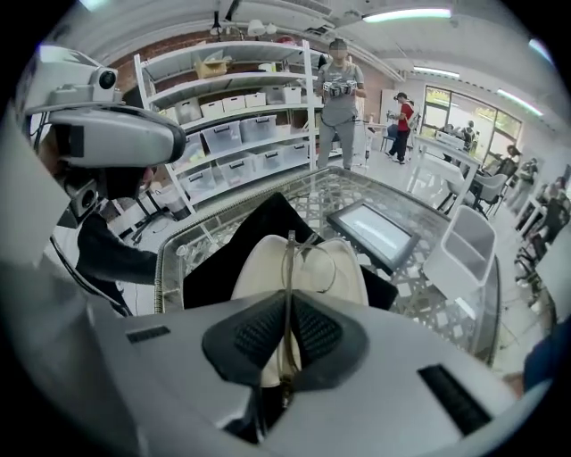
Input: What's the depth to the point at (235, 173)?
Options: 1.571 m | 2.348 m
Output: 1.571 m
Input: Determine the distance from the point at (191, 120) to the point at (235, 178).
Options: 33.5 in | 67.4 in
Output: 33.5 in
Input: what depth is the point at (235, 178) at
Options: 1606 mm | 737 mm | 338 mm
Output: 1606 mm
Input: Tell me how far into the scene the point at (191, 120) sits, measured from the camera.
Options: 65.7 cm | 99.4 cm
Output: 99.4 cm
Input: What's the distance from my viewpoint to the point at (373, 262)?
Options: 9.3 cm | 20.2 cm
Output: 20.2 cm
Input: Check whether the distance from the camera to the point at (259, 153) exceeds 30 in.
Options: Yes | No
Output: Yes
